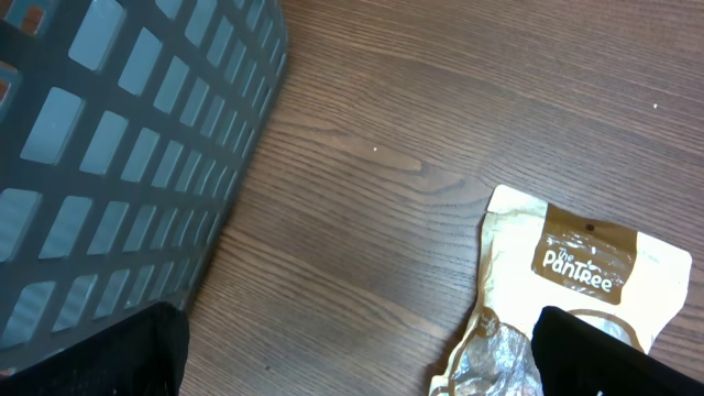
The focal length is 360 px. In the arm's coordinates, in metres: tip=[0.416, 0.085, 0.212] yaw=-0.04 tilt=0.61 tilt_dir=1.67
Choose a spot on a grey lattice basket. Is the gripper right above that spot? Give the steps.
Grey lattice basket: at (140, 78)
Spot straight below the gripper: (374, 274)
Offset right in the picture: about -0.095 m
Offset up in the picture: about 0.092 m
Picture right, in the arm's axes = (cos(yaw), sin(yaw)) = (cos(-0.04), sin(-0.04)) = (0.999, -0.040)
Picture up, in the arm's axes = (-sin(yaw), cos(yaw)) = (0.040, 0.999)
Move = offset right * picture right + offset up * picture up = -0.095 * (0.999, -0.040) + 0.092 * (0.040, 0.999) = (-0.091, 0.096) m
Target = tip + move = (0.416, 0.085) + (-0.091, 0.096) = (0.325, 0.181) m
Distance to move = sqrt((-0.091)^2 + 0.096^2) = 0.132 m
Lined up (within 0.02 m)? 0.132 >= 0.02, so no
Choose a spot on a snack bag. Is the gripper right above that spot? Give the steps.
Snack bag: at (568, 262)
Spot straight below the gripper: (374, 274)
Offset right in the picture: about 0.150 m
Offset up in the picture: about 0.012 m
Picture right, in the arm's axes = (cos(yaw), sin(yaw)) = (cos(-0.04), sin(-0.04)) = (0.999, -0.040)
Picture up, in the arm's axes = (-sin(yaw), cos(yaw)) = (0.040, 0.999)
Move = offset right * picture right + offset up * picture up = 0.150 * (0.999, -0.040) + 0.012 * (0.040, 0.999) = (0.150, 0.006) m
Target = tip + move = (0.416, 0.085) + (0.150, 0.006) = (0.566, 0.091) m
Distance to move = sqrt(0.150^2 + 0.006^2) = 0.150 m
Lined up (within 0.02 m)? 0.150 >= 0.02, so no
